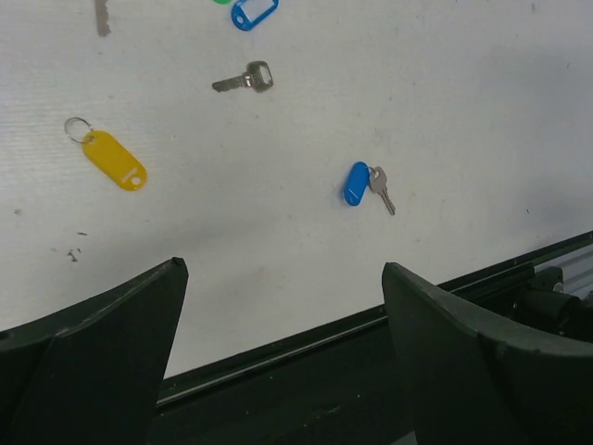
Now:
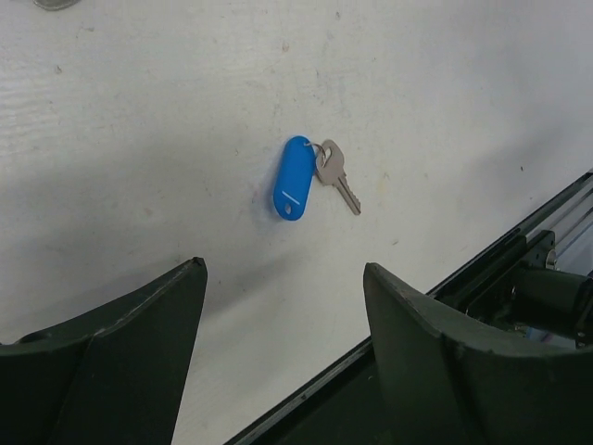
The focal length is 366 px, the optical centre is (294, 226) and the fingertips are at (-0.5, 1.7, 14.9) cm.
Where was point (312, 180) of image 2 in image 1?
[366, 187]
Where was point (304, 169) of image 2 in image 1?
[362, 179]
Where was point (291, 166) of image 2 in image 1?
[355, 176]
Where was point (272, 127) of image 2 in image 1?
[347, 155]
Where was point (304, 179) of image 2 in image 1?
[361, 185]
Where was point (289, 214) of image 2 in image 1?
[351, 202]
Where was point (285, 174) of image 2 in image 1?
[351, 180]
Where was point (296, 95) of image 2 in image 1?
[362, 140]
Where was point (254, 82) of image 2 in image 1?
[339, 130]
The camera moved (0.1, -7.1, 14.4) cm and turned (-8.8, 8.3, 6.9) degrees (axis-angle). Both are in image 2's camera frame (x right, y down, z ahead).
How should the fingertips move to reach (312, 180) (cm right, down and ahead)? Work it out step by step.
Same point in image 1: (366, 187)
Lens distortion: small
Without the rotation = (366, 187) rotated by (8.8, -8.3, -6.9) degrees = (305, 125)
Disparity in y = 125 - 180 = -55 px
Pixels from centre = 125 - 226 = -101 px
Depth = (focal length · move down - pixels from centre · move ahead) / disparity = (366 · (-7.1) - (-101) · 14.4) / (-55) = (-2598.6 - (-1454.4)) / (-55) = -1144.2 / (-55) = 20.8 cm
Right of the camera = (x - centre x) · depth / focal length = (312 - 294) · 20.8 / 366 = 1.0 cm
Down from the camera = (y - centre y) · depth / focal length = (180 - 226) · 20.8 / 366 = -2.6 cm
From the fingertips = (right, down, depth) - fingertips = (1.0, -2.6, 20.8) - (-0.5, 1.7, 14.9) = (1.5, -4.3, 5.9) cm
Between the fingers? no
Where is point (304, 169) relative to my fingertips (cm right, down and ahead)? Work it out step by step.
Same point in image 1: (362, 179)
Lens distortion: small
Without the rotation = (362, 179) rotated by (8.8, -8.3, -6.9) degrees = (300, 117)
Disparity in y = 117 - 169 = -52 px
Pixels from centre = 117 - 226 = -109 px
Depth = (focal length · move down - pixels from centre · move ahead) / disparity = (366 · (-7.1) - (-109) · 14.4) / (-52) = (-2598.6 - (-1569.6)) / (-52) = -1029 / (-52) = 19.8 cm
Right of the camera = (x - centre x) · depth / focal length = (304 - 294) · 19.8 / 366 = 0.5 cm
Down from the camera = (y - centre y) · depth / focal length = (169 - 226) · 19.8 / 366 = -3.1 cm
From the fingertips = (right, down, depth) - fingertips = (0.5, -3.1, 19.8) - (-0.5, 1.7, 14.9) = (1.0, -4.8, 4.9) cm
Between the fingers? no
